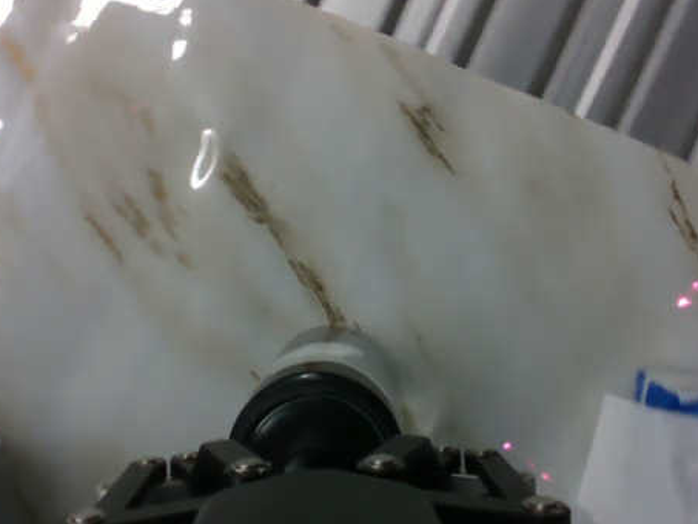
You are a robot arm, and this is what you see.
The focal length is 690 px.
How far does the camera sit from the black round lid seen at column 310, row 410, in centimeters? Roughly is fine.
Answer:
approximately 24 cm
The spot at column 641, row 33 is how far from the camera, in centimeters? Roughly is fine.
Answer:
approximately 35 cm
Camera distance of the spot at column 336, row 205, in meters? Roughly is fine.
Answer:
approximately 0.35 m
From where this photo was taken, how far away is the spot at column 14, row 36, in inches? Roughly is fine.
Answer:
approximately 14 in
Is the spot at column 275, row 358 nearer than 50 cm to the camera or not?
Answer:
yes
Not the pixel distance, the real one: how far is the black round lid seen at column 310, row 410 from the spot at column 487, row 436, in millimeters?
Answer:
approximately 146 mm
